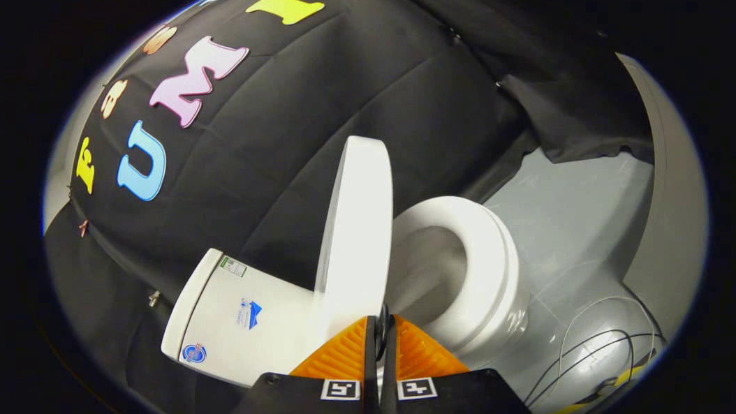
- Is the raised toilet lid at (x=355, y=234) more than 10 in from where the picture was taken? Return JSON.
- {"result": false}
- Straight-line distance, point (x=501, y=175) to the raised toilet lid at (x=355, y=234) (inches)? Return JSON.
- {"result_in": 32.9}
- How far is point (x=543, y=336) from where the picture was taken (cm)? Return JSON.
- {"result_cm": 33.2}
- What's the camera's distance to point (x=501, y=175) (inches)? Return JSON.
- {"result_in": 30.4}
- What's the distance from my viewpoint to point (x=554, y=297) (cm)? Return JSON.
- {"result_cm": 38.2}
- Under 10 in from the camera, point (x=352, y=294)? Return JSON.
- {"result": true}
